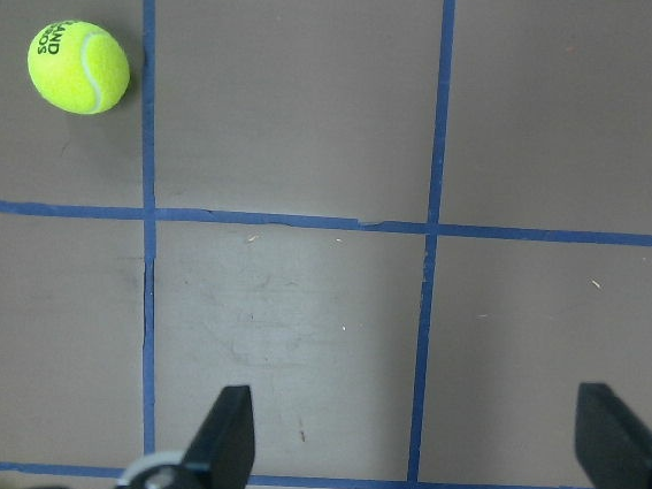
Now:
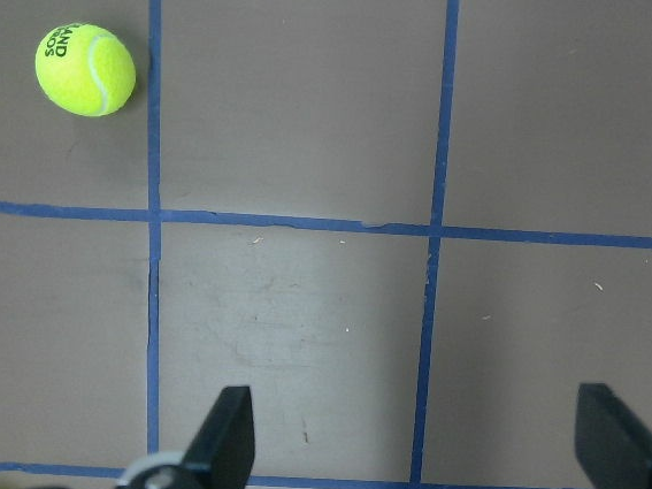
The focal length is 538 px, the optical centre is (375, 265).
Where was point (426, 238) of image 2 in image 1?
[422, 236]
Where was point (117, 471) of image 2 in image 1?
[116, 470]
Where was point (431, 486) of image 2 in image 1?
[429, 484]
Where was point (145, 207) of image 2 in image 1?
[140, 205]
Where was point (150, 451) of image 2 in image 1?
[146, 451]
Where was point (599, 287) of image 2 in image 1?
[597, 285]
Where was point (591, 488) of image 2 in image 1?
[590, 487]
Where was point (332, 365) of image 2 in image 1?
[329, 364]
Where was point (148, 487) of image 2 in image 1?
on the gripper
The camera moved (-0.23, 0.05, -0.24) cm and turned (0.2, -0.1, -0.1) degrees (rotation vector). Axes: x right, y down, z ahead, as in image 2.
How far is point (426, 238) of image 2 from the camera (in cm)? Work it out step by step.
Match in image 1: (422, 236)
Lens distortion: small
Without the rotation = (422, 236) rotated by (-0.2, 0.1, 0.1) degrees = (423, 238)
Shift in x = 423 - 426 = -3 px, too small to triangulate
Depth by eye: about 46.1 cm
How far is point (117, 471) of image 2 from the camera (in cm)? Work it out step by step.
Match in image 1: (116, 470)
Lens distortion: small
Without the rotation = (116, 470) rotated by (-0.2, 0.1, 0.1) degrees = (116, 472)
Shift in x = 116 - 117 = -1 px, too small to triangulate
Depth by eye: about 48.5 cm
